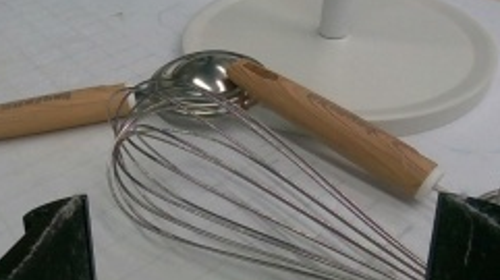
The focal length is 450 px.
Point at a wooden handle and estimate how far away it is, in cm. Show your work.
Position in the image: (376, 152)
Endpoints: (323, 139), (344, 108)
Apparent size = sqrt((344 - 323)**2 + (139 - 108)**2) = 37 px
True size ~ 1.8 cm
Distance from the camera = focal length * true size / apparent size = 450 * 1.8 / 37 = 21.9 cm
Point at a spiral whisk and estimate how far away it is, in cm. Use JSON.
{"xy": [212, 181], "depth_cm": 22.7}
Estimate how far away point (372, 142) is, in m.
0.206
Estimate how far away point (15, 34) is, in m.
0.358
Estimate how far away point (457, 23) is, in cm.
31.4
